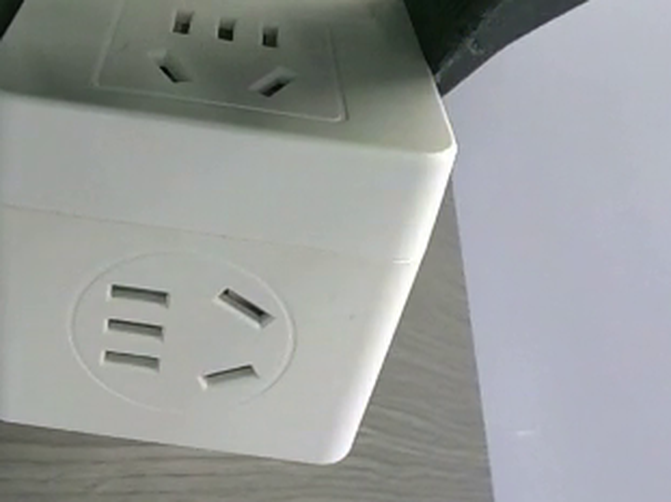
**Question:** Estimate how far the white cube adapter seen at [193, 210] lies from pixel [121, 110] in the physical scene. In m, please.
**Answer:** Roughly 0.015 metres.

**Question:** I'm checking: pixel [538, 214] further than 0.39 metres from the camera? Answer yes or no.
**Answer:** Yes

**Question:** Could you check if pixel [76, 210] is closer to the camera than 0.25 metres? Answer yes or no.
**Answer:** Yes

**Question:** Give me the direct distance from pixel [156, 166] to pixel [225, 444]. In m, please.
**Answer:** Roughly 0.050 metres.

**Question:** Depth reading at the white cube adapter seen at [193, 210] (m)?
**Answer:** I'd estimate 0.101 metres.

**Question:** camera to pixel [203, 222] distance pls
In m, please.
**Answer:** Around 0.102 metres.

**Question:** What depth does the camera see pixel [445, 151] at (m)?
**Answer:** Close to 0.102 metres.

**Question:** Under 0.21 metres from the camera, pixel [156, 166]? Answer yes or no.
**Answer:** Yes

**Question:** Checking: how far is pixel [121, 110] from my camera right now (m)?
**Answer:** The camera is 0.093 metres from pixel [121, 110].

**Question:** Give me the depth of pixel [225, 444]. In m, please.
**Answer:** Maybe 0.128 metres.

